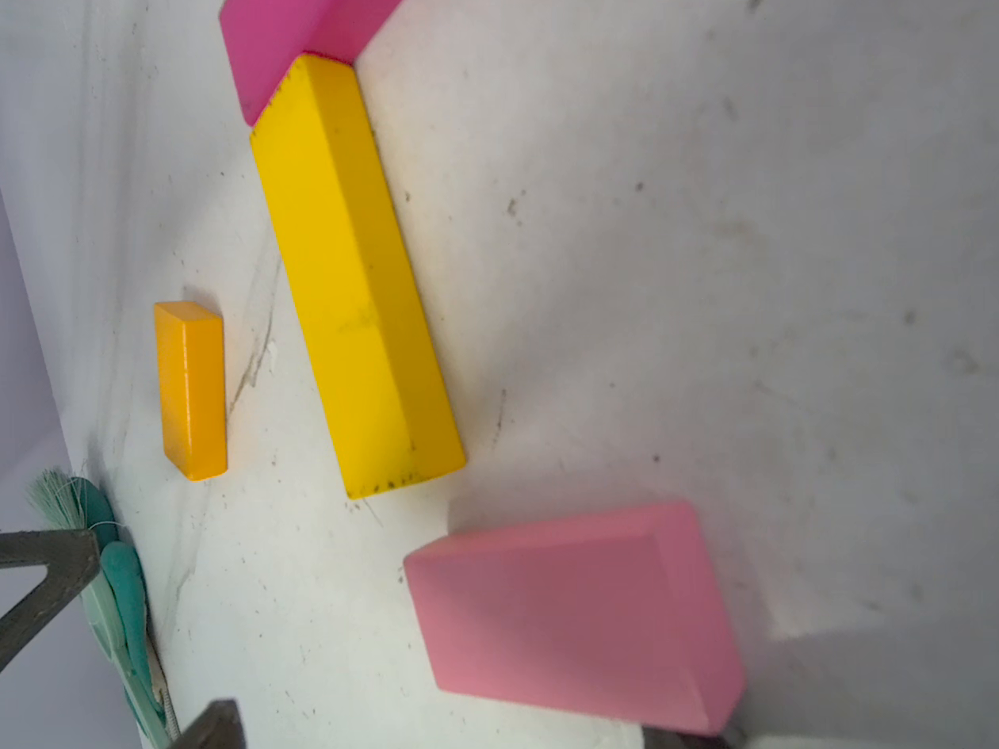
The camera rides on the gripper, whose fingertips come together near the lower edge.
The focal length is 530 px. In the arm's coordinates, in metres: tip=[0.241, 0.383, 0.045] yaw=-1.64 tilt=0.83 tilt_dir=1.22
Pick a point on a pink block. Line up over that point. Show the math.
Pink block: pixel (571, 616)
Spot straight below the gripper: (499, 683)
Error right in the picture ~ 0.015 m
Error up in the picture ~ 0.021 m
Picture right, in the arm's axes = (cos(yaw), sin(yaw)) = (cos(-1.64), sin(-1.64)) = (-0.069, -0.998)
Picture up, in the arm's axes = (-sin(yaw), cos(yaw)) = (0.998, -0.069)
Move = error right * picture right + error up * picture up = 0.015 * (-0.069, -0.998) + 0.021 * (0.998, -0.069) = (0.020, -0.016) m
Target = tip + move = (0.241, 0.383) + (0.020, -0.016) = (0.261, 0.367) m
Length of the move = sqrt(0.020**2 + (-0.016)**2) = 0.026 m
Lined up before the move (within 0.02 m)? 0.026 >= 0.02, so no
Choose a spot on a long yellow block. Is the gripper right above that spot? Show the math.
Long yellow block: pixel (357, 277)
Spot straight below the gripper: (499, 683)
Error right in the picture ~ -0.042 m
Error up in the picture ~ 0.071 m
Picture right, in the arm's axes = (cos(yaw), sin(yaw)) = (cos(-1.64), sin(-1.64)) = (-0.069, -0.998)
Picture up, in the arm's axes = (-sin(yaw), cos(yaw)) = (0.998, -0.069)
Move = error right * picture right + error up * picture up = -0.042 * (-0.069, -0.998) + 0.071 * (0.998, -0.069) = (0.074, 0.037) m
Target = tip + move = (0.241, 0.383) + (0.074, 0.037) = (0.315, 0.420) m
Length of the move = sqrt(0.074**2 + 0.037**2) = 0.083 m
Lined up (within 0.02 m)? 0.083 >= 0.02, so no
